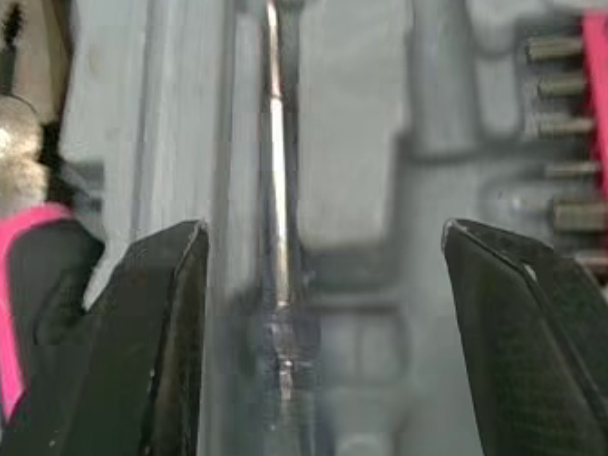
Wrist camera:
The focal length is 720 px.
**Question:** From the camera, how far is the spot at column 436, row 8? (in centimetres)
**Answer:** 13.2

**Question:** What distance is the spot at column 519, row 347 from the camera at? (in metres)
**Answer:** 0.078

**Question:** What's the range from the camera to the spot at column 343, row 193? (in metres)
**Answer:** 0.120

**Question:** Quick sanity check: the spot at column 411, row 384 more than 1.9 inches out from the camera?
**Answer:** yes

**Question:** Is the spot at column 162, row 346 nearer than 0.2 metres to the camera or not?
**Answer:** yes

